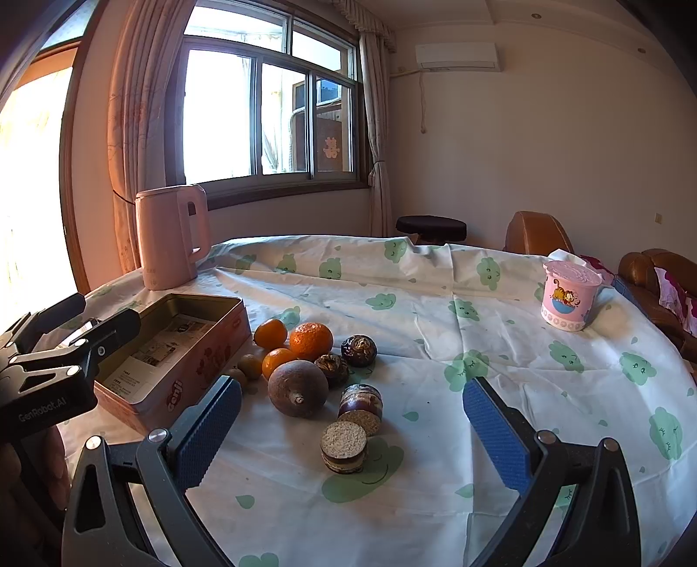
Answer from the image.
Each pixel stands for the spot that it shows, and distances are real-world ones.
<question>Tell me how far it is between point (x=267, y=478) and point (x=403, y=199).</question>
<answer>2679 mm</answer>
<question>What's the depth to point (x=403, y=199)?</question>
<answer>2509 mm</answer>
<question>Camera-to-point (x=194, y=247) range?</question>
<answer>522 mm</answer>
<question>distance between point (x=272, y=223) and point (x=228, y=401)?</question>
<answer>1638 mm</answer>
